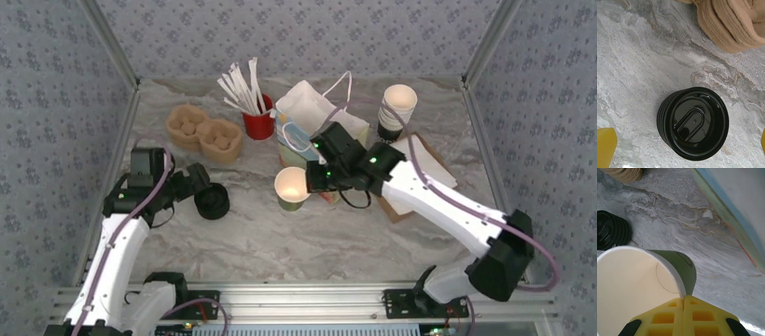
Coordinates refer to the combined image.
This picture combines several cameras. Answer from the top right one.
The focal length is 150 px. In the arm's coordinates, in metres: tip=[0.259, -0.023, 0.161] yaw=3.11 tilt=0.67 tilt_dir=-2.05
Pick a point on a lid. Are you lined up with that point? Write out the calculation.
Lid: at (693, 122)
Where the gripper would land, going straight down: (665, 120)
Error right in the image ≈ 0.042 m
Error up in the image ≈ -0.006 m
Image right, in the arm's axes = (cos(yaw), sin(yaw)) = (cos(3.11), sin(3.11)) = (-1.000, 0.032)
Image up, in the arm's axes = (-sin(yaw), cos(yaw)) = (-0.032, -1.000)
Move = error right * image right + error up * image up = 0.042 * (-1.000, 0.032) + (-0.006) * (-0.032, -1.000) = (-0.042, 0.007) m
Target = tip + move = (0.259, -0.023) + (-0.042, 0.007) = (0.217, -0.016) m
Distance to move = sqrt((-0.042)^2 + 0.007^2) = 0.043 m
Lined up (within 0.02 m)? 0.043 >= 0.02, so no
